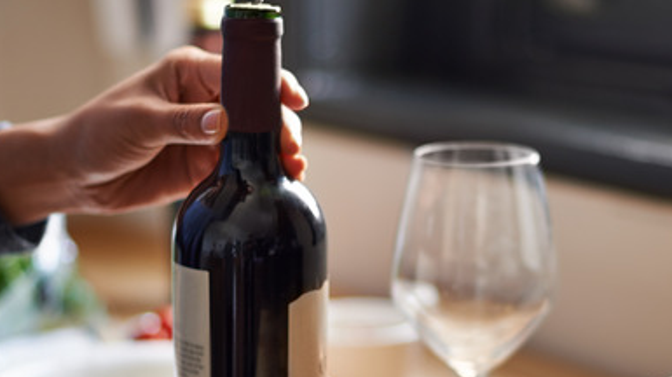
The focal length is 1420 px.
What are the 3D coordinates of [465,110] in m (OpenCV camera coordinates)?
(0.15, -0.09, 1.62)

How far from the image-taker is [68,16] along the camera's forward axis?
233cm

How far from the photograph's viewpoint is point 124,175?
1106mm

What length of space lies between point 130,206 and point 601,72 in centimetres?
75

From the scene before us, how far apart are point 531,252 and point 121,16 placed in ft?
3.50

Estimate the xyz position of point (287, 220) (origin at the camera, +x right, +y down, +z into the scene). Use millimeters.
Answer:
(-29, 19, 844)

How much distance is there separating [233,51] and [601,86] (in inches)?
36.6

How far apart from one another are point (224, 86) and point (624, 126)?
2.53 ft

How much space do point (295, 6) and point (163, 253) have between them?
0.39 meters

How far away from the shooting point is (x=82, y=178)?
1093mm

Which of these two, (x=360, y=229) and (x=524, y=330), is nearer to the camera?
(x=524, y=330)

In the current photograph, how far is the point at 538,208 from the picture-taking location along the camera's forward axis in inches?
37.9

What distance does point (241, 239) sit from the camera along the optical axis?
0.83 metres

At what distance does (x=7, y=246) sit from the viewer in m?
1.17

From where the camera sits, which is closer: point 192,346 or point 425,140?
point 192,346

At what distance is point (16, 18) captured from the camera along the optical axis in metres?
2.40

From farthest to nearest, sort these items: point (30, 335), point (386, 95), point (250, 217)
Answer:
point (386, 95), point (30, 335), point (250, 217)

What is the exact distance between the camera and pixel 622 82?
1662 mm

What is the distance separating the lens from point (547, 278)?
3.17 feet

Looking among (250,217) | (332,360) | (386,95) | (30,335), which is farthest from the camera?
(386,95)

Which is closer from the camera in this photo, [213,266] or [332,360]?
[213,266]

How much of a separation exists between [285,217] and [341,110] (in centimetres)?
88

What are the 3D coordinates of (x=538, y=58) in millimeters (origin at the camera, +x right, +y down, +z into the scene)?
(253, -163, 1774)
